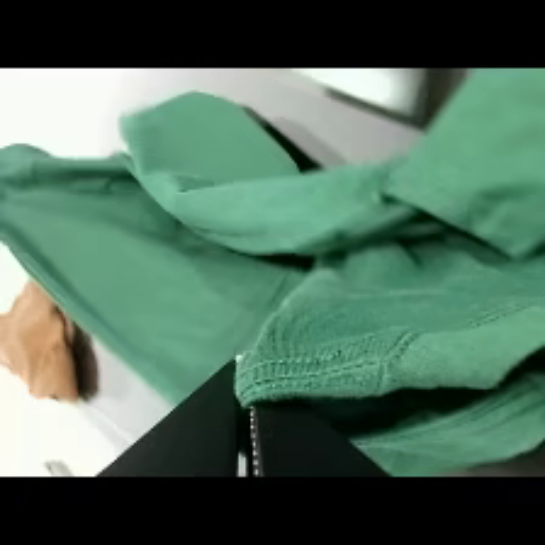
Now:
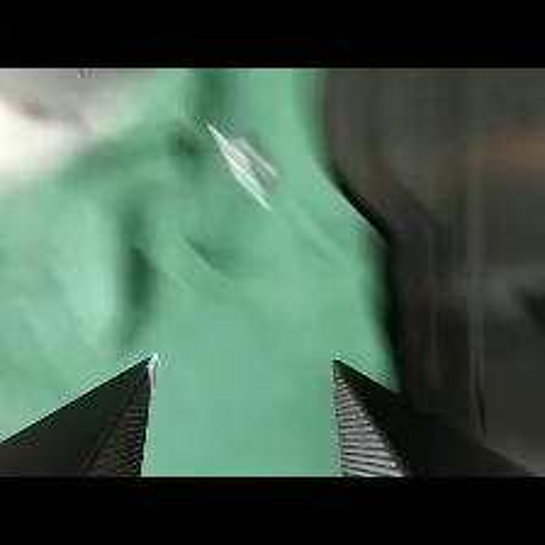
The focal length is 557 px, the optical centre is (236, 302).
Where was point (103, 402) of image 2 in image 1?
on the gripper
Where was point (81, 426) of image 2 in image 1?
on the gripper
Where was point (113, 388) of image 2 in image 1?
on the gripper
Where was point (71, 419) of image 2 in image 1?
on the gripper
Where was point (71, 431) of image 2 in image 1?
on the gripper
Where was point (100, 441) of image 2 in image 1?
on the gripper
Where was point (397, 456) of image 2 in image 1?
on the gripper
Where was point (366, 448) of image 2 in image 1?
on the gripper
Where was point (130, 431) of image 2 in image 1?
on the gripper
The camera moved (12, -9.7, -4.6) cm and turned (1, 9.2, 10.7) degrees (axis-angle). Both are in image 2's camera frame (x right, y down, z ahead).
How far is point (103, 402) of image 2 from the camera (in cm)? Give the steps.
Match in image 1: it moves with the camera, so can't triangulate
Depth by eye ≈ 13.2 cm
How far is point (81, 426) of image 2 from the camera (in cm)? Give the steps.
Match in image 1: it moves with the camera, so can't triangulate
Depth by eye ≈ 11.9 cm
